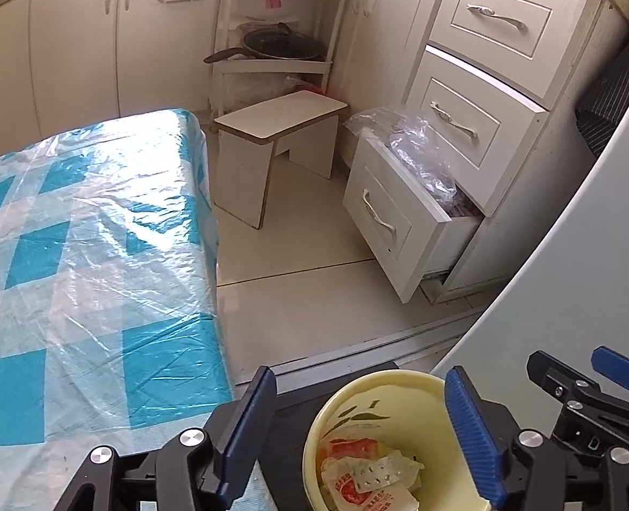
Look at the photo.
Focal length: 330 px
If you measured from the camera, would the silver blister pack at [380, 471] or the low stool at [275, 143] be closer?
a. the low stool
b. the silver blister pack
b.

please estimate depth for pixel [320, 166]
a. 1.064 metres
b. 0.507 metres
a.

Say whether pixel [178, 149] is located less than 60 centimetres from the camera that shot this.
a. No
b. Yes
b.

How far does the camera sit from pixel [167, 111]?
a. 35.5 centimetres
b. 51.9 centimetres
a.

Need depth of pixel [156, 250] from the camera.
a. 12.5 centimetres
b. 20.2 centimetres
b.

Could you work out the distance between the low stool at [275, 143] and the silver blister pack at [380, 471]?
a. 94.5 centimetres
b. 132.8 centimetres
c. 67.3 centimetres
c.

